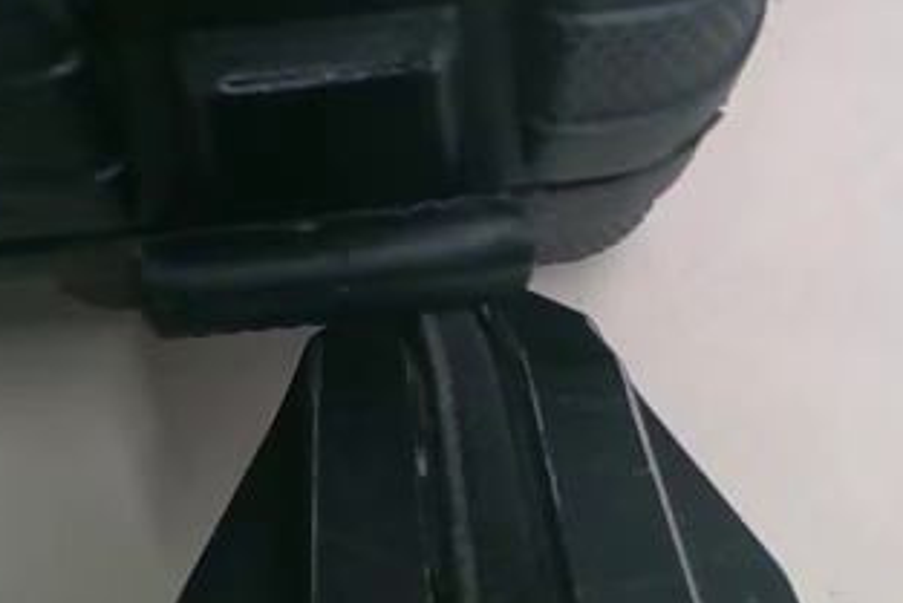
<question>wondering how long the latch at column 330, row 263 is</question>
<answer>29 millimetres</answer>
